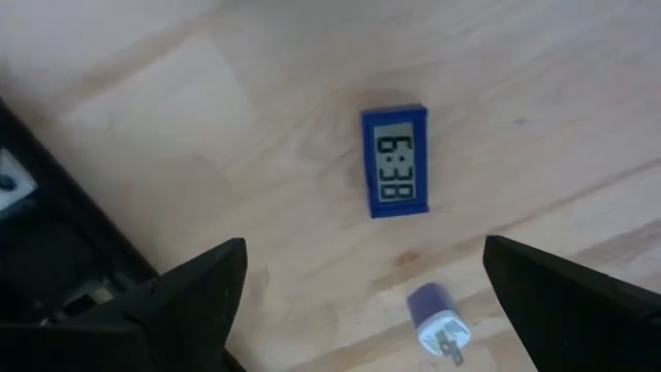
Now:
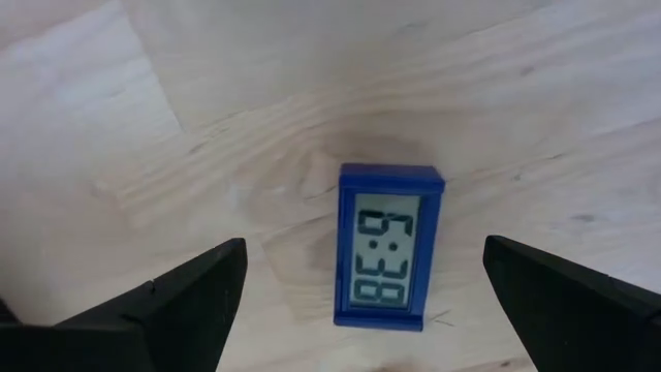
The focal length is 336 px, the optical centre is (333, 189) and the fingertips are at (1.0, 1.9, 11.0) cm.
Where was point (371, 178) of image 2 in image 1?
[380, 114]
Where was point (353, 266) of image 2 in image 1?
[378, 176]
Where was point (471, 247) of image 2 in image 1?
[453, 154]
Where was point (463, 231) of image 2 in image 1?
[446, 145]
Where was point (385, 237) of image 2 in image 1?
[396, 152]
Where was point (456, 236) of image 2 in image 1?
[442, 149]
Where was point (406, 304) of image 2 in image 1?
[415, 196]
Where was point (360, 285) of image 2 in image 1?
[384, 189]
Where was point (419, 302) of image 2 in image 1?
[423, 193]
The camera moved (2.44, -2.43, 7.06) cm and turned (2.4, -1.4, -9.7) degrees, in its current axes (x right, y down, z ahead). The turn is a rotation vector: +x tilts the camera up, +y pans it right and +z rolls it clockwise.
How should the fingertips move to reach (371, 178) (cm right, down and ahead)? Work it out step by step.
Match in image 1: (380, 114)
Lens distortion: small
With the camera's turn undone = (380, 114) rotated by (-2.4, 1.4, 9.7) degrees = (399, 138)
Disparity in y = 138 - 178 = -40 px
Pixels from centre = 138 - 189 = -51 px
Depth = (focal length · move down - pixels from centre · move ahead) / disparity = (336 · (-2.43) - (-51) · 7.06) / (-40) = (-816.48 - (-360.06)) / (-40) = -456.42 / (-40) = 11.4 cm
Right of the camera = (x - centre x) · depth / focal length = (371 - 333) · 11.4 / 336 = 1.3 cm
Down from the camera = (y - centre y) · depth / focal length = (178 - 189) · 11.4 / 336 = -0.4 cm
Offset = (right, down, depth) - fingertips = (1.3, -0.4, 11.4) - (1.0, 1.9, 11.0) = (0.3, -2.3, 0.4) cm
Is that point where the fingertips would close? no
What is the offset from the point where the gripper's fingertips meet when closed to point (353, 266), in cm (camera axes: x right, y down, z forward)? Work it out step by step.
Match in image 1: (378, 176)
Lens distortion: small
With the camera's turn undone = (378, 176) rotated by (-2.4, 1.4, 9.7) degrees = (387, 198)
Disparity in y = 198 - 266 = -68 px
Pixels from centre = 198 - 189 = 9 px
Depth = (focal length · move down - pixels from centre · move ahead) / disparity = (336 · (-2.43) - 9 · 7.06) / (-68) = (-816.48 - 63.54) / (-68) = -880.02 / (-68) = 12.9 cm
Right of the camera = (x - centre x) · depth / focal length = (353 - 333) · 12.9 / 336 = 0.8 cm
Down from the camera = (y - centre y) · depth / focal length = (266 - 189) · 12.9 / 336 = 3.0 cm
Offset = (right, down, depth) - fingertips = (0.8, 3.0, 12.9) - (1.0, 1.9, 11.0) = (-0.2, 1.1, 1.9) cm
Is that point where the fingertips would close? maybe
